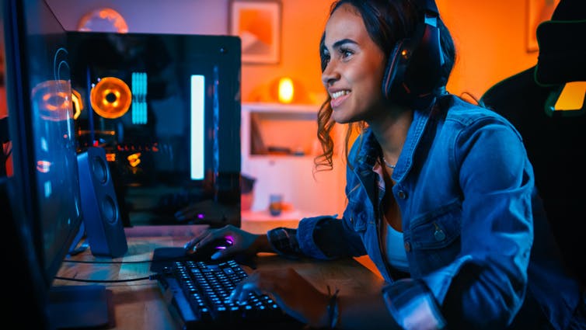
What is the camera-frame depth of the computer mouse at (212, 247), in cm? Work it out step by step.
Opposite edges: (185, 257), (232, 243)
Real span across the line of sight ≈ 10.5 cm
Apparent span = √((232 - 185)² + (257 - 243)²) = 49 px
Focal length ≈ 490 px
Depth = focal length · real span / apparent span = 490 · 10.5 / 49 = 105.0 cm
